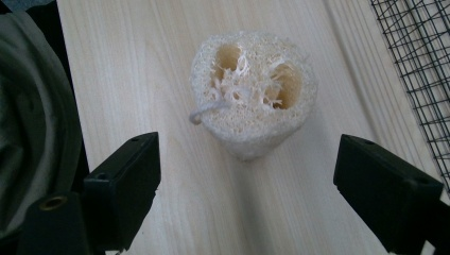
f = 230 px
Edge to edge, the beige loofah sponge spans 58 millimeters.
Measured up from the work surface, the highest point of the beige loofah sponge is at 85 millimeters.
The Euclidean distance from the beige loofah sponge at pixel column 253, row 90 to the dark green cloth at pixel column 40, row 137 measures 271 millimeters.
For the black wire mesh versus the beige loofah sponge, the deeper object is the black wire mesh.
